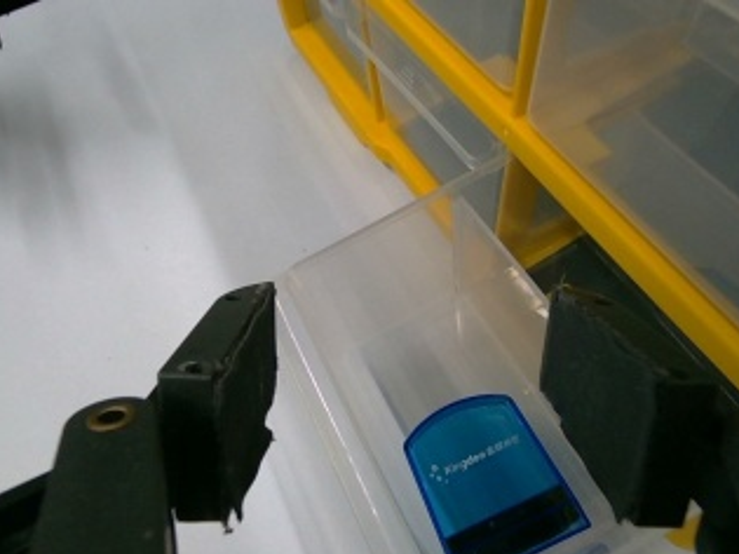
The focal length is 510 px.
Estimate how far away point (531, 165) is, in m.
0.169
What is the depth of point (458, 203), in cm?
18.7
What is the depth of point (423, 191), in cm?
28.7
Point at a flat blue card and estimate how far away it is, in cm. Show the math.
Location: (491, 475)
Opposite edges: (428, 510), (546, 451)
Apparent span = √((546 - 428)² + (510 - 451)²) = 132 px
Physical span ≈ 4.8 cm
Distance from the camera = focal length × physical span / apparent span = 510 × 4.8 / 132 = 18.5 cm
